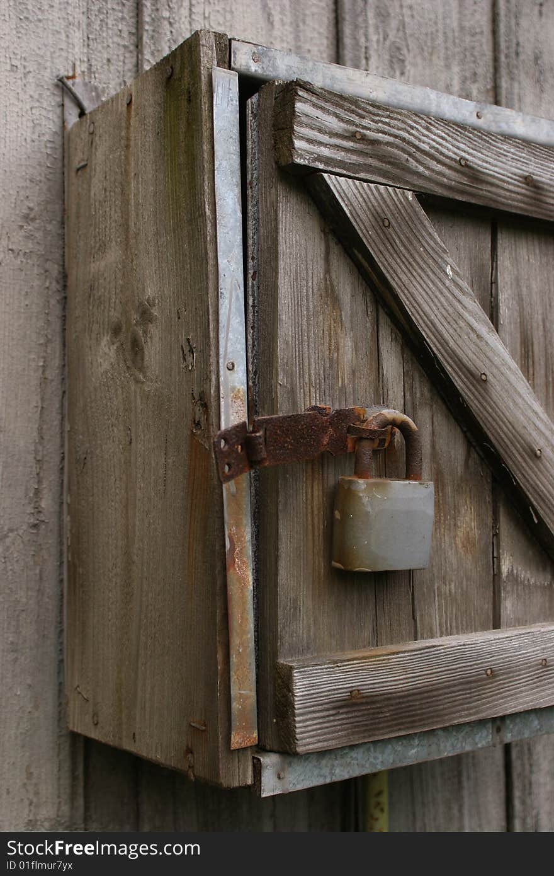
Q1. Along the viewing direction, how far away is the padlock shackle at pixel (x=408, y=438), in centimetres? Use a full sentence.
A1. The padlock shackle at pixel (x=408, y=438) appears at a camera distance of 75.2 cm.

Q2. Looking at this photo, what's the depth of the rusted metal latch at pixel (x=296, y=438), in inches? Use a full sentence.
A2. The camera sees the rusted metal latch at pixel (x=296, y=438) at a depth of 28.0 in.

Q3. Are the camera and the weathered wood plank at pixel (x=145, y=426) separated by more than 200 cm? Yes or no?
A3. No

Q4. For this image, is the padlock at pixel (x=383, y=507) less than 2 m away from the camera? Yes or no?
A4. Yes

